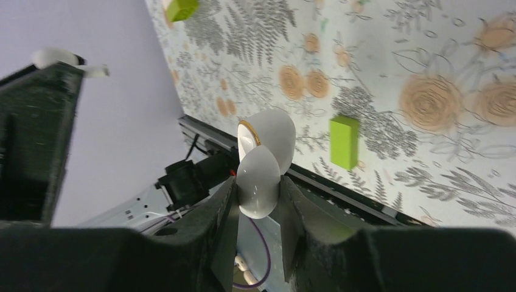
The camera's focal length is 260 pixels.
**Question:** From where this photo was taken, how far away is the lime-green block at (342,124)? Answer in a sentence.
**Answer:** The camera's distance to the lime-green block at (342,124) comes out to 242 mm.

**Question:** width check, the lime-green block at (342,124) vs 50 mm: is it wider
**Answer:** no

